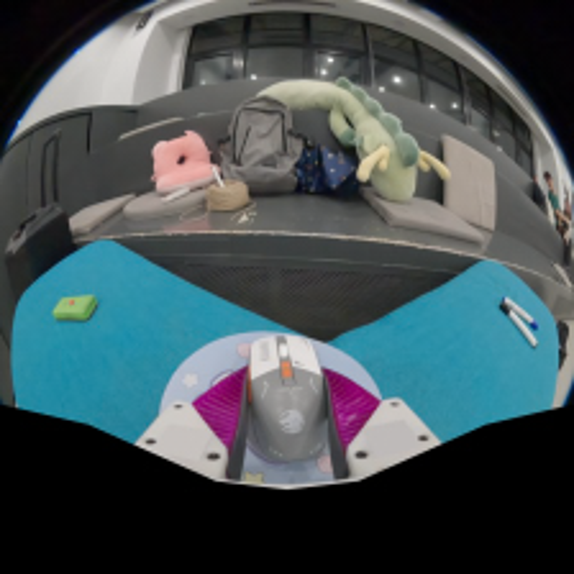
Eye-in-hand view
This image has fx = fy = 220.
Operator: Please report the distance between the lens and the spot at 465,319. In meters, please. Just the number.
Robot: 0.276
Operator: From where the camera sits, does the spot at 242,252 lie nearer than the spot at 119,401? Write 1 for yes and 0 for no.
Robot: 0
Operator: How far from the spot at 370,372 is the spot at 119,401 in meters? Just the number.
Robot: 0.266
